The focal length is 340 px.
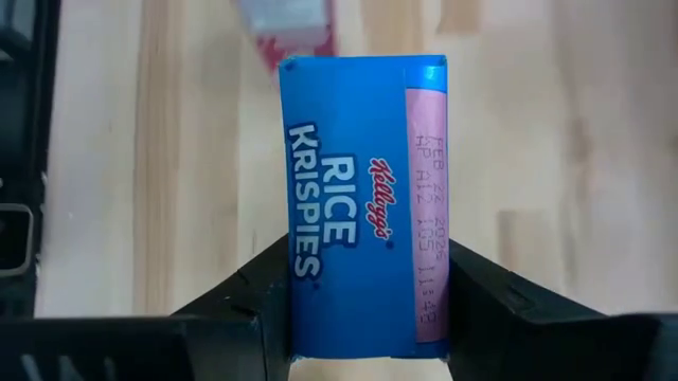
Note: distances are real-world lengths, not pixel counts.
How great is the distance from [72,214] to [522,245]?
0.311 meters

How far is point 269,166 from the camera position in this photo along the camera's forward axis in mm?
240

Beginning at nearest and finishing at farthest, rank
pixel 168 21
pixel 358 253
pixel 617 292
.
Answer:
pixel 358 253 < pixel 617 292 < pixel 168 21

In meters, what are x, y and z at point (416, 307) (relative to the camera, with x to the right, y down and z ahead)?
(0.017, 0.026, 0.074)

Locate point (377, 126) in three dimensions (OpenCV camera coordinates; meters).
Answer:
(0.009, -0.013, 0.075)

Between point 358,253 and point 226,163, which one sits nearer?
point 358,253

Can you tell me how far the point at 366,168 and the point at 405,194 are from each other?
0.033 feet

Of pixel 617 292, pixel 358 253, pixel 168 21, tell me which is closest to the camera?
pixel 358 253

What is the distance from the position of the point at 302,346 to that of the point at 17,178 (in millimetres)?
264

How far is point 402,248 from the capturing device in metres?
0.074

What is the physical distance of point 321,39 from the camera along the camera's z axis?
179 mm

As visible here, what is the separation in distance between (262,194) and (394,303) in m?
0.177

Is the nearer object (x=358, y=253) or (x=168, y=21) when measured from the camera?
(x=358, y=253)

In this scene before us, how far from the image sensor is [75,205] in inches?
9.50

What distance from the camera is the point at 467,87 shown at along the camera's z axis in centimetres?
24.2

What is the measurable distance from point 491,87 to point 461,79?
0.070ft

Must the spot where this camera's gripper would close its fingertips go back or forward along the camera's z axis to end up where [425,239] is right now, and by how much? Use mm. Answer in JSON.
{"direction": "back", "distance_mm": 34}

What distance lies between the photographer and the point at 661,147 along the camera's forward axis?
0.759 feet

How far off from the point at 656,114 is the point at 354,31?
217 mm

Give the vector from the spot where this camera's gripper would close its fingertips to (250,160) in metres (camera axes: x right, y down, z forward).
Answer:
(-0.071, -0.038, 0.132)

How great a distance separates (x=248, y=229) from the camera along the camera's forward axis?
23.6 cm

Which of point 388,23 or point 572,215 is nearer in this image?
point 572,215

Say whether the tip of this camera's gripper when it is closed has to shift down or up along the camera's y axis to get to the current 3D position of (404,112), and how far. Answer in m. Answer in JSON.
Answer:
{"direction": "up", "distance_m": 0.035}

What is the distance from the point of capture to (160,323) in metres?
0.035

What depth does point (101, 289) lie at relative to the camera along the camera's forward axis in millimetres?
234

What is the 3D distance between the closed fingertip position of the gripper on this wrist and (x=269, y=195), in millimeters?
141

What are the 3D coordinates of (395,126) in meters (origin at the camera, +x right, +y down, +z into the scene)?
(0.013, -0.013, 0.075)
